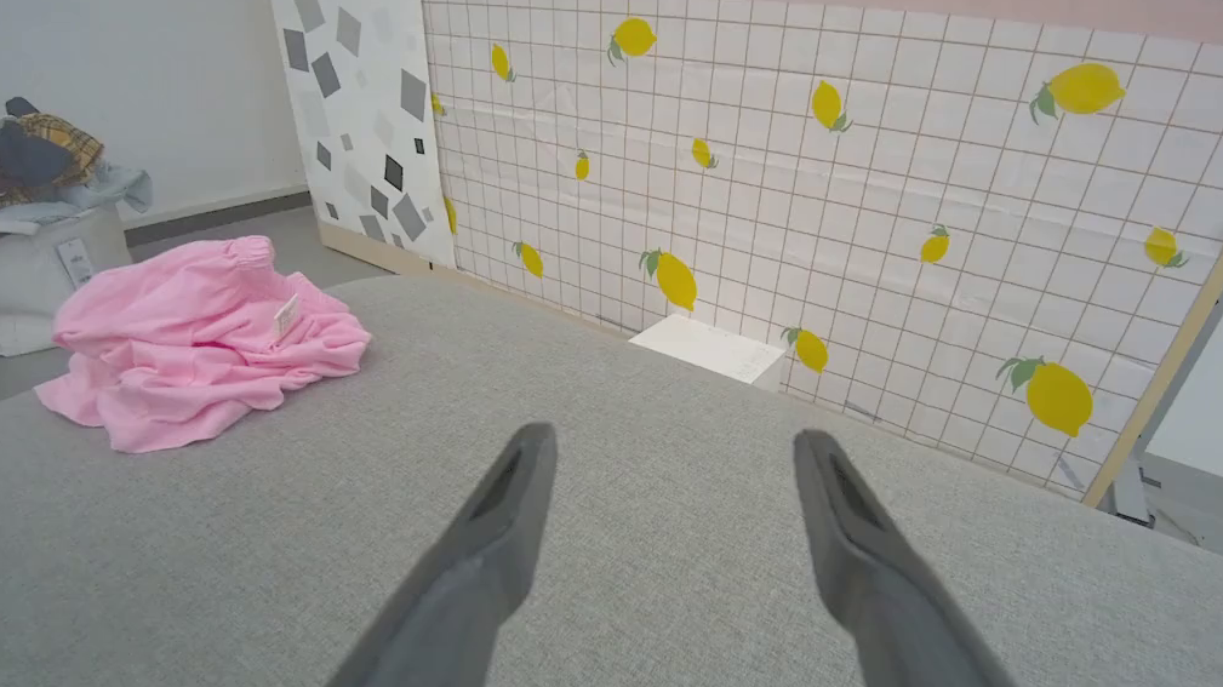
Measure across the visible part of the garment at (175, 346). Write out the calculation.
Actual span ≈ 19.1 cm
Edges: (45, 407), (313, 283)
Span in the image = sqrt((313 - 45)^2 + (407 - 283)^2) = 295 px
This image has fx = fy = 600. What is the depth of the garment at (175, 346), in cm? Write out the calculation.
Distance from the camera = focal length * actual span / span in the image = 600 * 19.1 / 295 = 38.8 cm
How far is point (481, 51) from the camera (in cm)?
106.0
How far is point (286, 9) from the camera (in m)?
1.287
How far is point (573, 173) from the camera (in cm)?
106.4
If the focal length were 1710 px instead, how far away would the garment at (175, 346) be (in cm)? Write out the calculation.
Distance from the camera = focal length * actual span / span in the image = 1710 * 19.1 / 295 = 110.7 cm
